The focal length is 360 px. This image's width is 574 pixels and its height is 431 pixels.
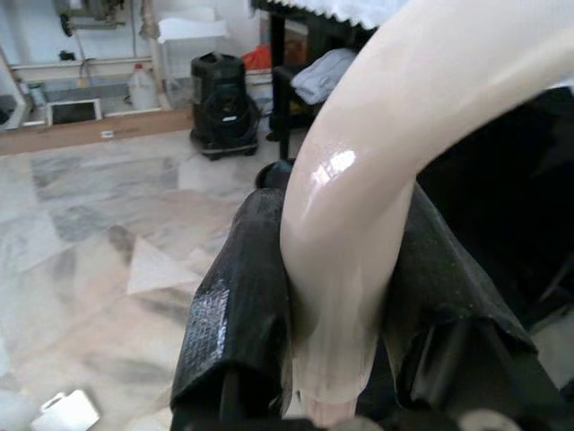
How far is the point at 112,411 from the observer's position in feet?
2.63

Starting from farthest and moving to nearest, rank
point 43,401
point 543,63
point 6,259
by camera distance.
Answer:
point 6,259, point 43,401, point 543,63

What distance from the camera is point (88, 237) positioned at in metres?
1.23

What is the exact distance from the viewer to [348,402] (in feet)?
0.32

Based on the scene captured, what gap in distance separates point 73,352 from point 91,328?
0.231ft

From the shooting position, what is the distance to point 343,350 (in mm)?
77

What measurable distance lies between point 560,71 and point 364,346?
0.220 feet

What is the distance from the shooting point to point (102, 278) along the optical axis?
1.09 m

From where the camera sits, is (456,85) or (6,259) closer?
(456,85)

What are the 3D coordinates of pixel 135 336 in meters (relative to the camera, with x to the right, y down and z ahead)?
(-0.394, 0.329, 0.937)

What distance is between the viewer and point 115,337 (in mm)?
932

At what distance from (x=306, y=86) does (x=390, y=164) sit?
1042mm

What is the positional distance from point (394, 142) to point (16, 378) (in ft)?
3.57

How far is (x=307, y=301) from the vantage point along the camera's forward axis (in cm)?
6.7

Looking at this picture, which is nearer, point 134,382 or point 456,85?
point 456,85

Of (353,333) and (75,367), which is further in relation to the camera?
(75,367)

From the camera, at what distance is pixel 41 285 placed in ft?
3.47

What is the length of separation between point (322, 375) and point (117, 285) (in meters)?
1.12

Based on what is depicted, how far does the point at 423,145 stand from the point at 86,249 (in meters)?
1.31

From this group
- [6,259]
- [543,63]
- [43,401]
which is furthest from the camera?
[6,259]

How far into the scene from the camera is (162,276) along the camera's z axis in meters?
1.10

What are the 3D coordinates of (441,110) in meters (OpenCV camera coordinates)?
(0.034, -0.022, 0.080)

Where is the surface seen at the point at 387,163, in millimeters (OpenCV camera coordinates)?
(24, -11, 87)
